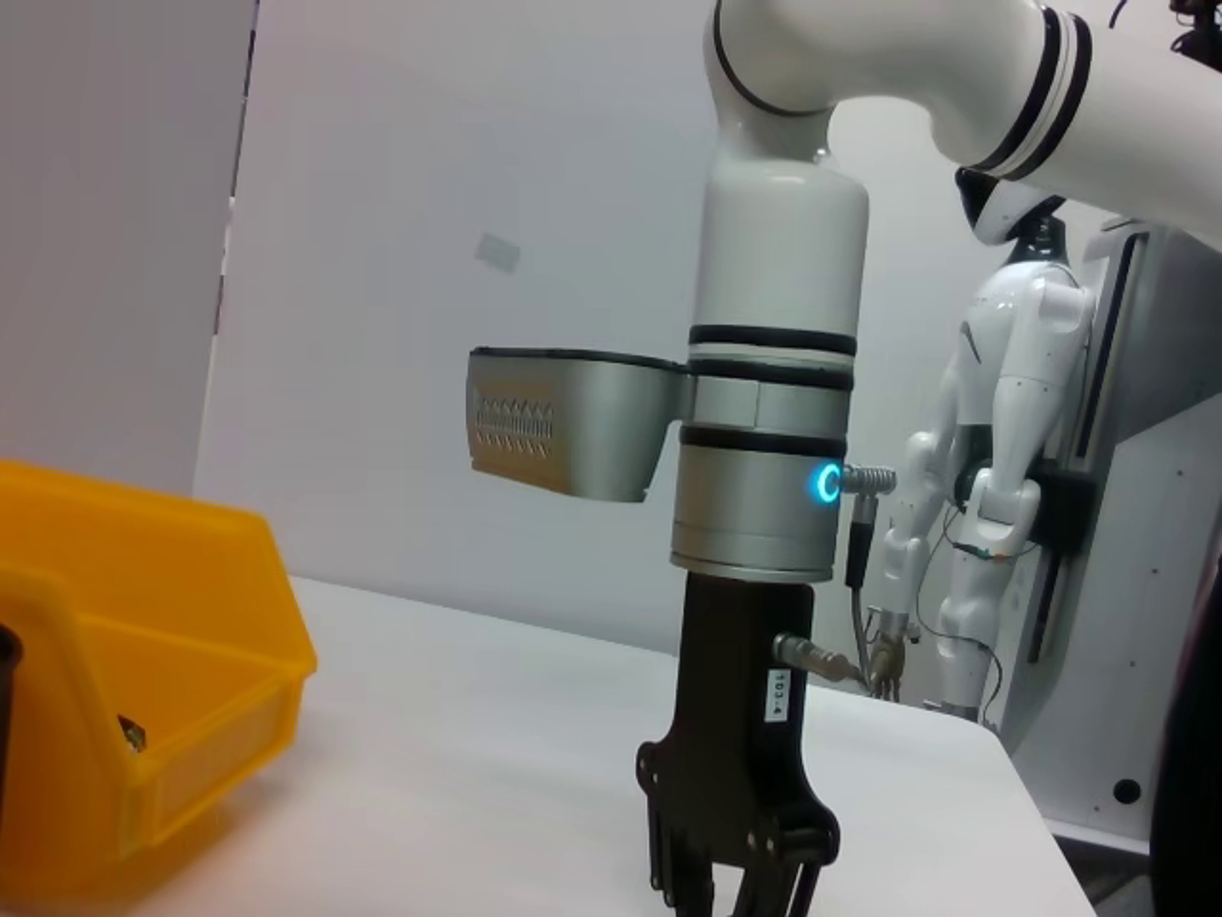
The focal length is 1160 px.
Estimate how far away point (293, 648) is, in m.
0.502
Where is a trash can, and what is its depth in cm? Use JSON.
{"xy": [180, 633], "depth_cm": 50.7}
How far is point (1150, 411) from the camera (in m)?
1.903
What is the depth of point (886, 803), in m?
0.627
